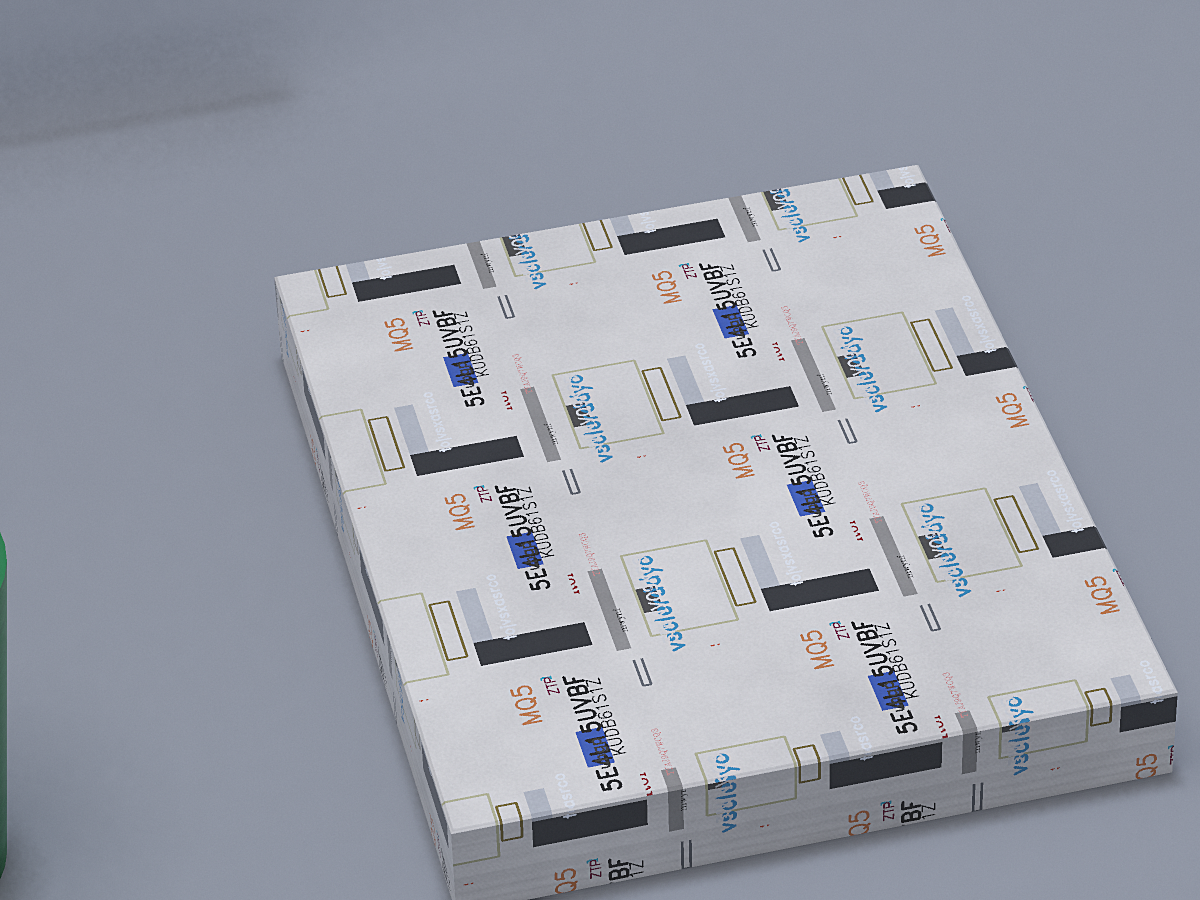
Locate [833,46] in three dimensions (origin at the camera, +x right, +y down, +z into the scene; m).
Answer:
(0.070, -0.121, 1.473)

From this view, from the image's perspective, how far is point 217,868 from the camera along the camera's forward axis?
122.0cm

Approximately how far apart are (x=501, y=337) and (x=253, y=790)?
15.8 centimetres

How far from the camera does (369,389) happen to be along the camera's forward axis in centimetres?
131.3

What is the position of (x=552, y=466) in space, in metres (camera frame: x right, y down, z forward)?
(-0.012, 0.004, 1.287)

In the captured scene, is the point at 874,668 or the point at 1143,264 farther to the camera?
the point at 1143,264

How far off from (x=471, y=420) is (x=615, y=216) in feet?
0.43

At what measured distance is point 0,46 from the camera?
4.870ft

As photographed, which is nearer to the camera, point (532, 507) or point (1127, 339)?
point (532, 507)

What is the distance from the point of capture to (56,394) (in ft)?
4.46

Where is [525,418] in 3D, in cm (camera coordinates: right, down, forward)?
(-2.0, -0.8, 130.2)

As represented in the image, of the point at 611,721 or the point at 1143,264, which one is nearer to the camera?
the point at 611,721

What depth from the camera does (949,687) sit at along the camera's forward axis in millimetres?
1220

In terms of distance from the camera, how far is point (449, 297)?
4.400 ft

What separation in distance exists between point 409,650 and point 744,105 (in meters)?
0.28

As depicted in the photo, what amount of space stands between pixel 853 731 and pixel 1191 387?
19.3 cm

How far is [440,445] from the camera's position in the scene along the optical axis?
4.247ft

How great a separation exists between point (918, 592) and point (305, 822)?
6.51 inches

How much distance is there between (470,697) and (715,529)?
0.285 feet

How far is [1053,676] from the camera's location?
1222mm

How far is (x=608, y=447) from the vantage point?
1292 millimetres
